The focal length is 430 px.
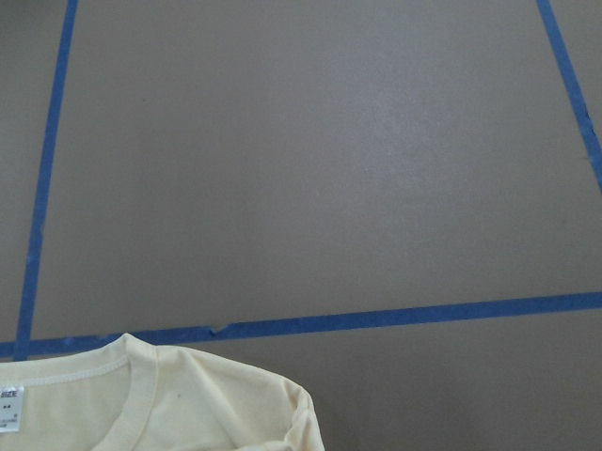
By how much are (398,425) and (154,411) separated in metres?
0.14

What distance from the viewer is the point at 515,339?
0.26 meters

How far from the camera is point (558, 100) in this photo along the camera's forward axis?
316 mm

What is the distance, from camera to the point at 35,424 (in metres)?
0.26

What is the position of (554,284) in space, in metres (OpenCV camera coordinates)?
(0.157, 0.038, 0.271)

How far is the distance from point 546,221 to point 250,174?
0.20 metres

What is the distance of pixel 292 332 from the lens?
274 millimetres

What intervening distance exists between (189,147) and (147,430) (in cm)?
19.4

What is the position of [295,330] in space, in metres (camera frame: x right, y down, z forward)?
(-0.004, 0.067, 0.275)

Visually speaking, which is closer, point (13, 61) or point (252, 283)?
point (252, 283)

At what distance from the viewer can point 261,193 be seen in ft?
1.02

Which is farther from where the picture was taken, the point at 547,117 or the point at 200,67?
the point at 200,67

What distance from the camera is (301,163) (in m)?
0.32

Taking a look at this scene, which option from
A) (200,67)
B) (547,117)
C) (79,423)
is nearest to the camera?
(79,423)

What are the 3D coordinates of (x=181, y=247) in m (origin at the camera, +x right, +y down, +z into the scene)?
(-0.084, 0.016, 0.300)

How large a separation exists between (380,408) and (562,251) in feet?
0.50

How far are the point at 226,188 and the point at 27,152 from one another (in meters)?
0.16

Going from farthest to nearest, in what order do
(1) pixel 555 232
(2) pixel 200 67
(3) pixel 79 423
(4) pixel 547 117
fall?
(2) pixel 200 67
(4) pixel 547 117
(1) pixel 555 232
(3) pixel 79 423

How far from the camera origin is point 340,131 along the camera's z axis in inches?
12.69

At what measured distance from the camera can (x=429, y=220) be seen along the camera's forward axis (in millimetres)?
292

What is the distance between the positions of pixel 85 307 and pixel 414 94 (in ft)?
0.92

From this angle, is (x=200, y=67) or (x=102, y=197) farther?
(x=200, y=67)

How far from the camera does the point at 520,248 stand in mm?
280
